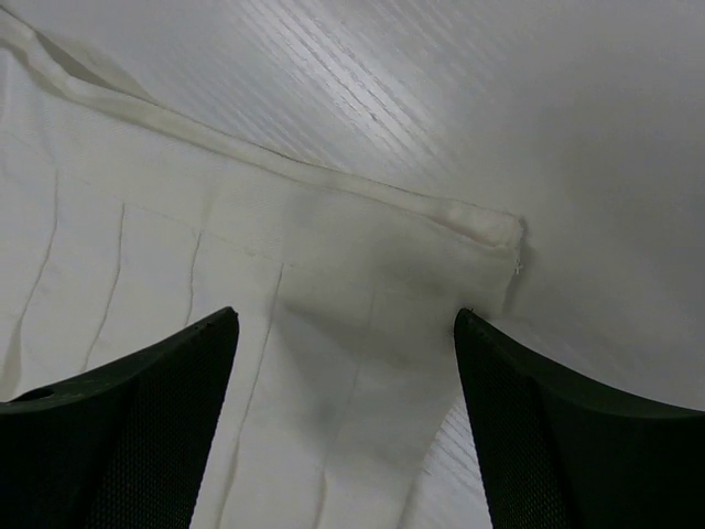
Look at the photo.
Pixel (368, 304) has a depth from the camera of 0.16 metres.
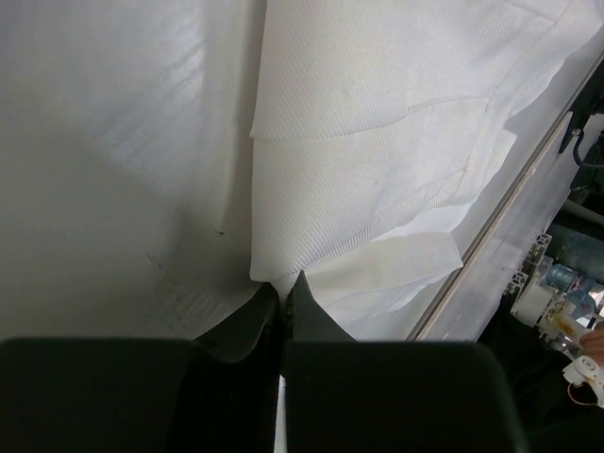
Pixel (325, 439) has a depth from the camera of 0.03 metres.
